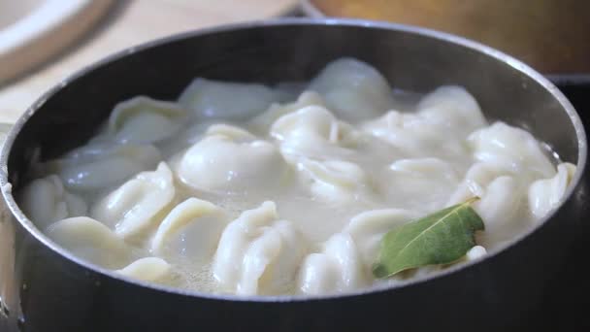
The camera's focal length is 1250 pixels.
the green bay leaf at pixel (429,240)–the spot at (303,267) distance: 4.3 centimetres
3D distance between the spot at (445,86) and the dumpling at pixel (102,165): 15.1 centimetres
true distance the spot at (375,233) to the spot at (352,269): 3.0 centimetres
